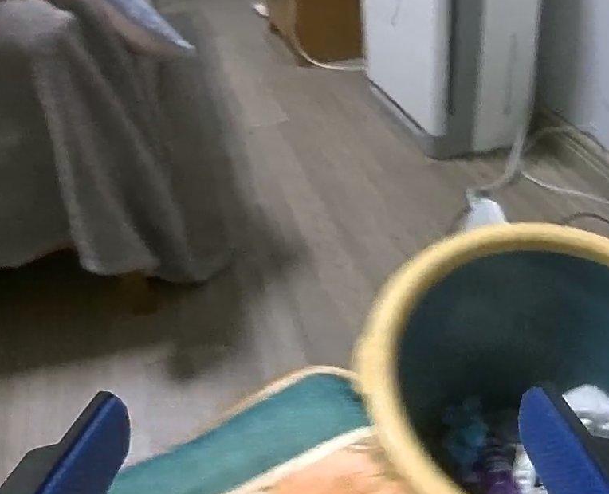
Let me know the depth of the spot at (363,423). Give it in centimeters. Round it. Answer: 28 cm
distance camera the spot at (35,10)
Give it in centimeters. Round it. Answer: 44 cm
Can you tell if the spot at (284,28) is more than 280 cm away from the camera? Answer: No
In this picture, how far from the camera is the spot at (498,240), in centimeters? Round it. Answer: 35 cm
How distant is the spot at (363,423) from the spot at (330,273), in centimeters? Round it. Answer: 45 cm
